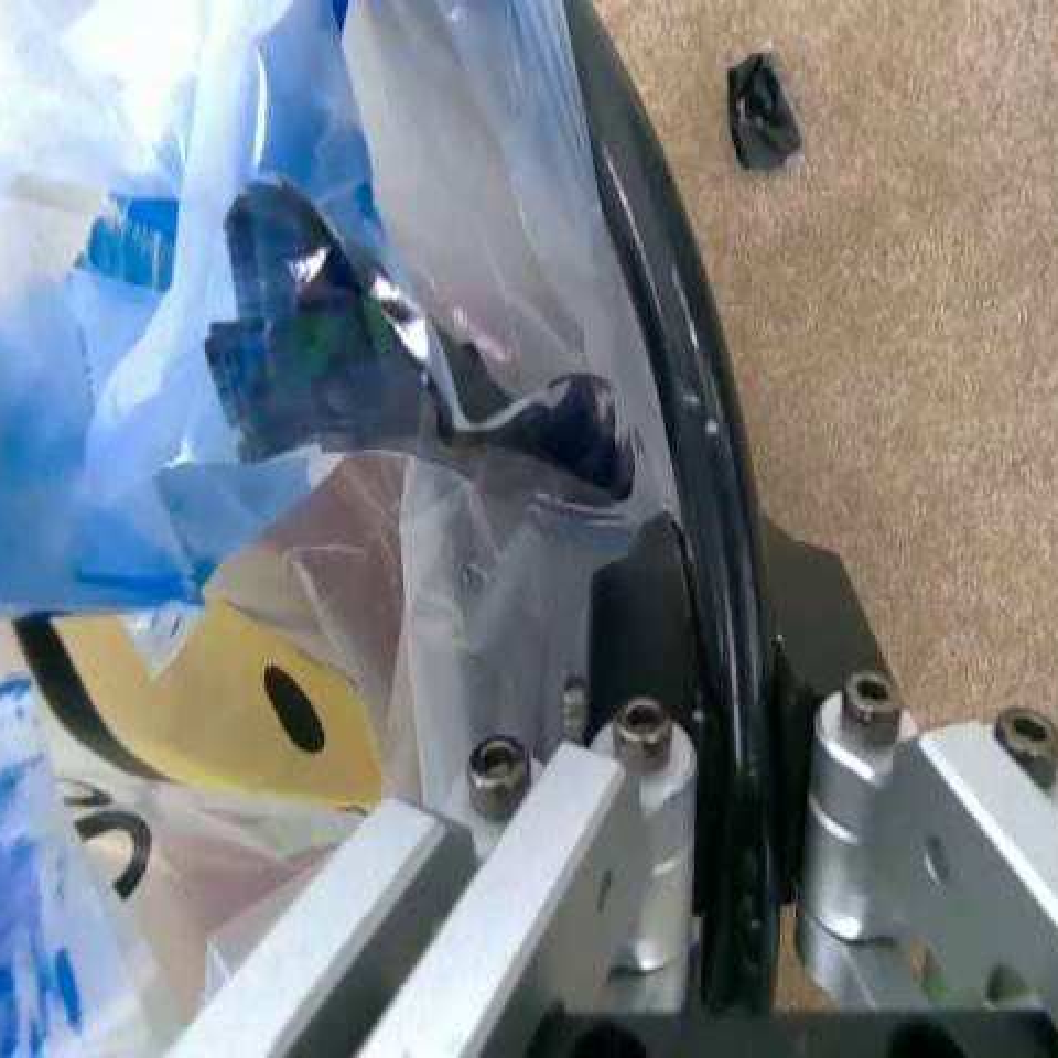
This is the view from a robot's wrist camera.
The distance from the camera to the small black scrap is 40.4 cm.
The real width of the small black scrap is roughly 3.4 cm.
